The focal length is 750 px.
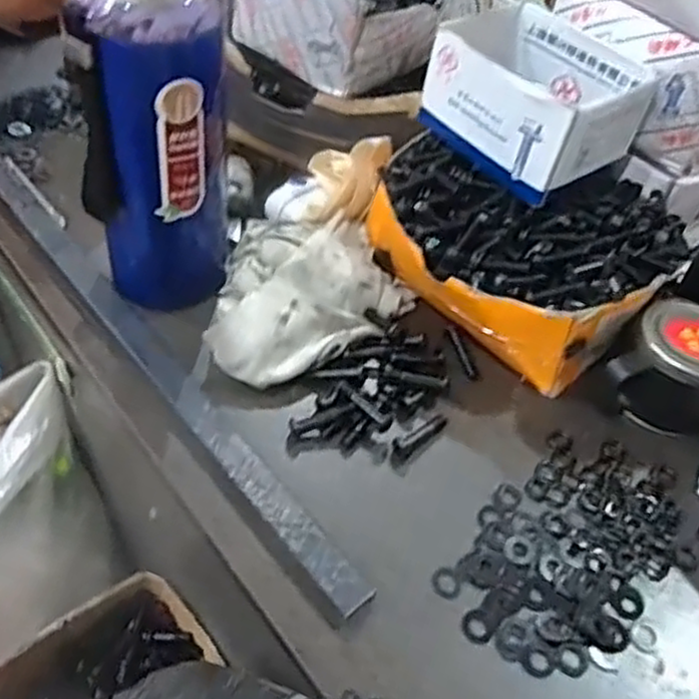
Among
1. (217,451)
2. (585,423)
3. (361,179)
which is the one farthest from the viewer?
(361,179)

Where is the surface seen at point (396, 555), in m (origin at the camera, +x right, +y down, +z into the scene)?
(0.024, 0.105, 0.398)

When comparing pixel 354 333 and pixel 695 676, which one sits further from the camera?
pixel 354 333

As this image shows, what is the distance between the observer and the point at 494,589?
0.39 meters

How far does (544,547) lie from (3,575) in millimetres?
412

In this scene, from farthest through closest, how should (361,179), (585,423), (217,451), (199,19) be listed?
(361,179)
(585,423)
(217,451)
(199,19)

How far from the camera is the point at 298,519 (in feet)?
1.28

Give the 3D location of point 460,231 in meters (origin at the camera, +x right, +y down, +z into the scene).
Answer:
(0.068, -0.073, 0.454)

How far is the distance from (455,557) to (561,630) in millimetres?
59

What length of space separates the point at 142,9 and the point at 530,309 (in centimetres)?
26.1

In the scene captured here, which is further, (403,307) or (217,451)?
(403,307)

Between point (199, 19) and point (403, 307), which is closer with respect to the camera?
point (199, 19)

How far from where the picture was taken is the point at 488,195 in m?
0.47

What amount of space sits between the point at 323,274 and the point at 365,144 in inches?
3.96

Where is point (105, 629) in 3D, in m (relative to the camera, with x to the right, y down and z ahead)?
(-0.174, 0.197, 0.547)

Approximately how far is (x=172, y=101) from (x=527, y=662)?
1.061 feet

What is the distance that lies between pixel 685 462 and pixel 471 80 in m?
0.26

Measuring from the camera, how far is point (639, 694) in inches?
14.38

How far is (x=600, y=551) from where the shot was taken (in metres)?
0.41

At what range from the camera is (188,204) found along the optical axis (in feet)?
1.40

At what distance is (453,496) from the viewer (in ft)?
1.39

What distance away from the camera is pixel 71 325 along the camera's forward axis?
1.562 feet

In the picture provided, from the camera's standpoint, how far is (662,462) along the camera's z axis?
17.56 inches
